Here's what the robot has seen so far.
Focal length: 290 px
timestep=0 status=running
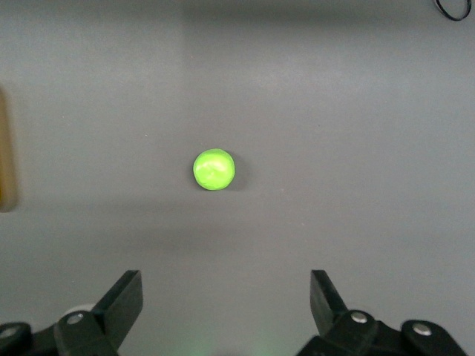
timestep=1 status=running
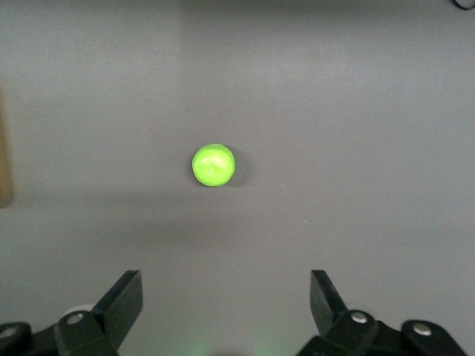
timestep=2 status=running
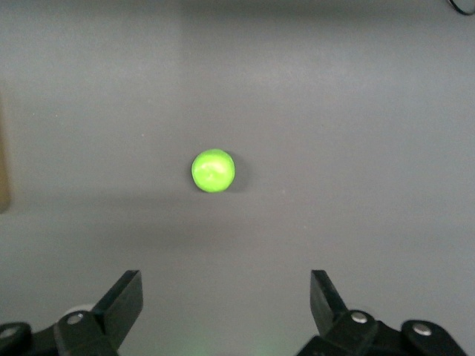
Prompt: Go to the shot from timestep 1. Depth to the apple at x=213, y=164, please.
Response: 49.7 cm

